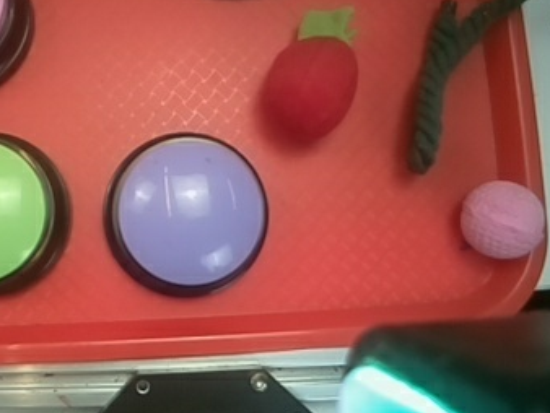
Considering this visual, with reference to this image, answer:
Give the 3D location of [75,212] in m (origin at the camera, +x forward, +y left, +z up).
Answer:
(0.277, 0.106, -0.003)

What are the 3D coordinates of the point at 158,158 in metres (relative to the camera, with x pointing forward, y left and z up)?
(0.260, 0.056, 0.024)

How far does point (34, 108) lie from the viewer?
0.910 feet

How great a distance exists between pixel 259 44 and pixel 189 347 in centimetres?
17.1

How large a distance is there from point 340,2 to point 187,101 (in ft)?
0.347

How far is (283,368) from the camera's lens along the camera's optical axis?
0.294 metres

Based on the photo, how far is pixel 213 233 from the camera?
10.31 inches

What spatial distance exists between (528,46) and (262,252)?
7.37 inches

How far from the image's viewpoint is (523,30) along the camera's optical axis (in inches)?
12.85

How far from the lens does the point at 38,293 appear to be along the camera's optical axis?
0.886 feet

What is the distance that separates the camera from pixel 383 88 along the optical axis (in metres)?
0.321

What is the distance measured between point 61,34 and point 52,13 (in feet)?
0.044

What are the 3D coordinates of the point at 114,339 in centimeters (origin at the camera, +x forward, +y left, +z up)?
(27.0, 8.2, -7.0)

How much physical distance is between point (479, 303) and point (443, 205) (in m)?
0.056

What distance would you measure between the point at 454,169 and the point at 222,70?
0.142m

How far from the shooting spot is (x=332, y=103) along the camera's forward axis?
279 millimetres

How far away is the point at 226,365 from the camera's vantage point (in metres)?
0.287

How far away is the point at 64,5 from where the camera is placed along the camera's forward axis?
0.286m
